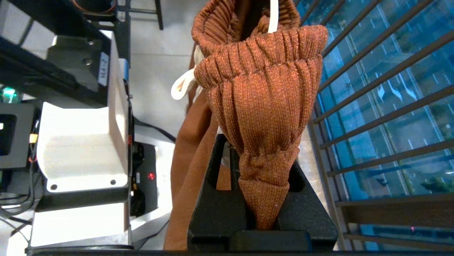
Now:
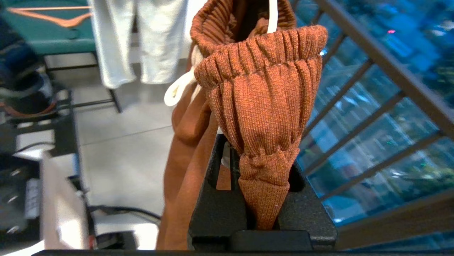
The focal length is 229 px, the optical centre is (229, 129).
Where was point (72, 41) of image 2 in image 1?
out of view
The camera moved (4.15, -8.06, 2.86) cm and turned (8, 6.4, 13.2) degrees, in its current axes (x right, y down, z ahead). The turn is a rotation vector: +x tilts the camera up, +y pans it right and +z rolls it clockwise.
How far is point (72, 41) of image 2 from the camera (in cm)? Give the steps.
In image 1: out of view, so can't triangulate
Depth ≈ 107.2 cm
